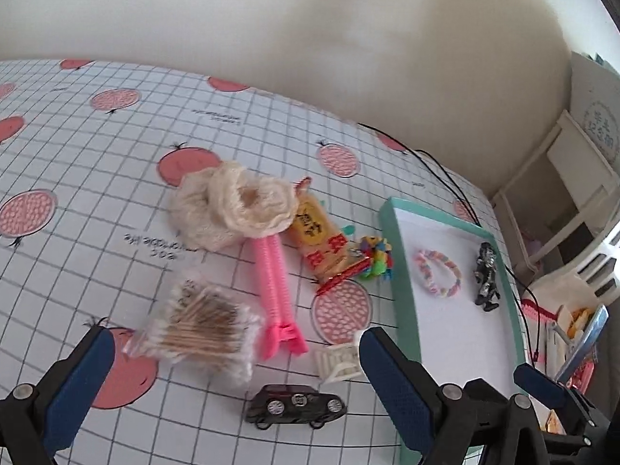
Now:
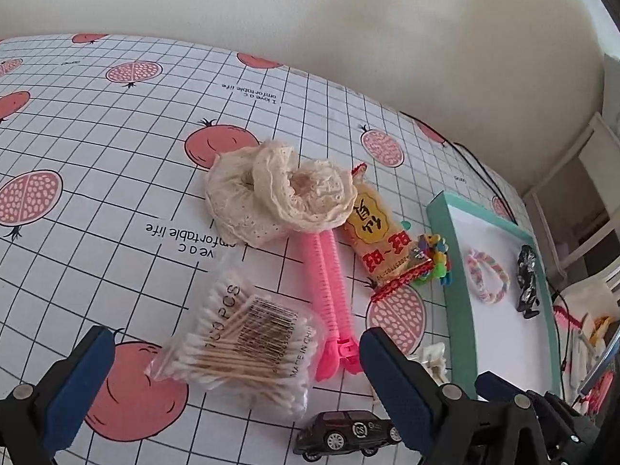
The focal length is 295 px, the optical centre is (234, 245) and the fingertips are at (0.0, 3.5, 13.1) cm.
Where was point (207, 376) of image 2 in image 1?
[172, 352]
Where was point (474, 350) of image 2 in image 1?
[418, 338]
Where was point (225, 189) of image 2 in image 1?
[188, 204]
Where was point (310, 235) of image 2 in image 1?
[258, 240]
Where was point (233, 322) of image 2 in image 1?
[190, 309]
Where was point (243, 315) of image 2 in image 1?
[198, 304]
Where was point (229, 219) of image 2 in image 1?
[190, 228]
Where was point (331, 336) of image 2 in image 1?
[273, 322]
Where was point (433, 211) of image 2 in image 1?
[383, 215]
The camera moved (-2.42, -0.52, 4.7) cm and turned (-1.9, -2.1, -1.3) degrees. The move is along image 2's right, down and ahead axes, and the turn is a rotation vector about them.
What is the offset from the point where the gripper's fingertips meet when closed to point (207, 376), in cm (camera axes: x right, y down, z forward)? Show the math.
In image 1: (172, 352)
Lens distortion: small
With the camera's turn undone = (172, 352) rotated by (1.9, 2.1, 1.3) degrees = (182, 339)
Disparity in y = 339 − 376 = -37 px
Pixels from centre = 339 − 245 = 94 px
Depth = (focal length × move down − pixels from centre × move ahead) ÷ disparity = (295 × (-0.52) − 94 × 4.7) ÷ (-37) = (-153.4 − 441.8) ÷ (-37) = -595.2 ÷ (-37) = 16.1 cm
Right of the camera ≈ -1.5 cm
Down from the camera ≈ 7.7 cm
From the fingertips = (right, down, depth) − fingertips = (-1.5, 7.7, 16.1) − (0.0, 3.5, 13.1) = (-1.5, 4.2, 3.0) cm
Would the fingertips close on that exact spot? no
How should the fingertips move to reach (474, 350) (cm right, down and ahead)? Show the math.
In image 1: (418, 338)
Lens distortion: too large to triangulate
Depth ≈ 17.3 cm
Right of the camera ≈ 20.1 cm
Down from the camera ≈ 8.7 cm
From the fingertips = (right, down, depth) − fingertips = (20.1, 8.7, 17.3) − (0.0, 3.5, 13.1) = (20.1, 5.2, 4.2) cm
Would the fingertips close on that exact spot? no
